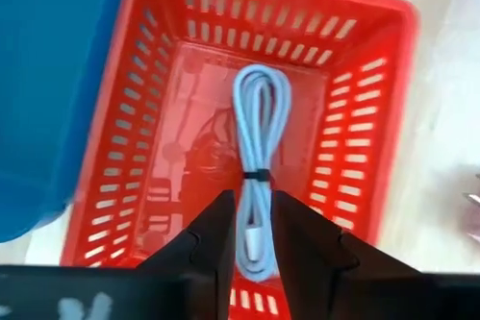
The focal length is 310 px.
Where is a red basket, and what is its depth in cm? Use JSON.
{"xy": [205, 25], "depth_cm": 15.6}
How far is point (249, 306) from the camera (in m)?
0.14
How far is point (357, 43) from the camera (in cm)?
14.6
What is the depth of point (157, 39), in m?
0.15
